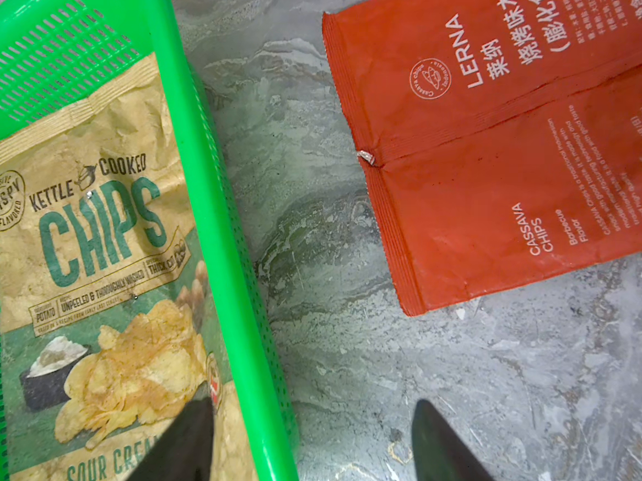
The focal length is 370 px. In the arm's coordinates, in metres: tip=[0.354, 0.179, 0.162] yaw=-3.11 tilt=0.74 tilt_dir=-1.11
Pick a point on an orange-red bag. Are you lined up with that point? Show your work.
Orange-red bag: pixel (603, 82)
Spot straight below the gripper: (397, 342)
Error right in the picture ≈ 0.120 m
Error up in the picture ≈ 0.138 m
Picture right, in the arm's axes = (cos(yaw), sin(yaw)) = (cos(-3.11), sin(-3.11)) = (-1.000, -0.032)
Picture up, in the arm's axes = (-sin(yaw), cos(yaw)) = (0.032, -1.000)
Move = error right × picture right + error up × picture up = 0.120 × (-1.000, -0.032) + 0.138 × (0.032, -1.000) = (-0.116, -0.142) m
New position = tip + move = (0.354, 0.179) + (-0.116, -0.142) = (0.238, 0.037) m
Length of the move = √((-0.116)² + (-0.142)²) = 0.183 m
Lined up (within 0.02 m)? 0.183 ≥ 0.02, so no
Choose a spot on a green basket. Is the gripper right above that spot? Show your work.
Green basket: pixel (92, 16)
Spot straight below the gripper: (397, 342)
Error right in the picture ≈ -0.193 m
Error up in the picture ≈ 0.203 m
Picture right, in the arm's axes = (cos(yaw), sin(yaw)) = (cos(-3.11), sin(-3.11)) = (-1.000, -0.032)
Picture up, in the arm's axes = (-sin(yaw), cos(yaw)) = (0.032, -1.000)
Move = error right × picture right + error up × picture up = -0.193 × (-1.000, -0.032) + 0.203 × (0.032, -1.000) = (0.199, -0.197) m
New position = tip + move = (0.354, 0.179) + (0.199, -0.197) = (0.553, -0.018) m
Length of the move = √(0.199² + (-0.197)²) = 0.280 m
Lined up (within 0.02 m)? 0.280 ≥ 0.02, so no
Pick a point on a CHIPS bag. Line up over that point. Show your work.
CHIPS bag: pixel (114, 349)
Spot straight below the gripper: (397, 342)
Error right in the picture ≈ -0.184 m
Error up in the picture ≈ -0.009 m
Picture right, in the arm's axes = (cos(yaw), sin(yaw)) = (cos(-3.11), sin(-3.11)) = (-1.000, -0.032)
Picture up, in the arm's axes = (-sin(yaw), cos(yaw)) = (0.032, -1.000)
Move = error right × picture right + error up × picture up = -0.184 × (-1.000, -0.032) + (-0.009) × (0.032, -1.000) = (0.184, 0.015) m
New position = tip + move = (0.354, 0.179) + (0.184, 0.015) = (0.538, 0.194) m
Length of the move = √(0.184² + 0.015²) = 0.185 m
Lined up already (within 0.02 m)? 0.185 ≥ 0.02, so no
